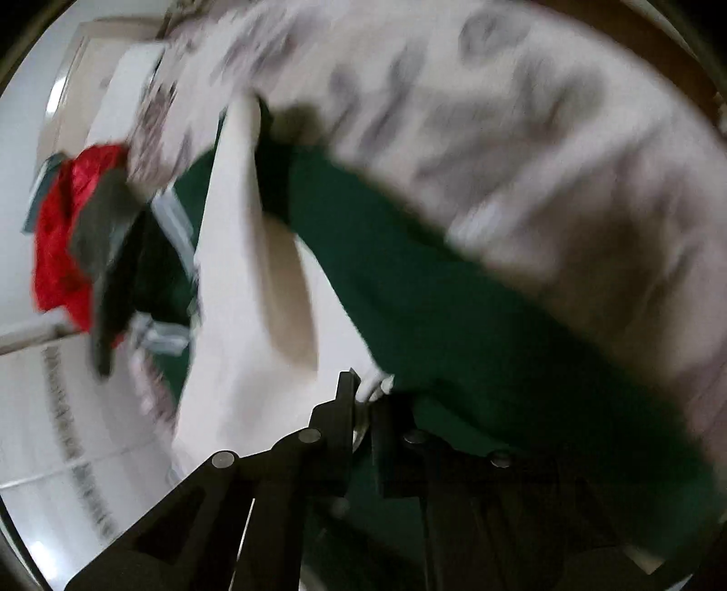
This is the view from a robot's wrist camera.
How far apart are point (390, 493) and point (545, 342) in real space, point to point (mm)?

69 millimetres

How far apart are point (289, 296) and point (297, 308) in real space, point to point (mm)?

7 millimetres

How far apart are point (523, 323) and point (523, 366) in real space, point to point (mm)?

15 millimetres

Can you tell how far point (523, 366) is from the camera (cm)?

8.3 centimetres

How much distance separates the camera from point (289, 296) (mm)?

133 millimetres

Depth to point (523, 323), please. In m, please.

0.084 metres

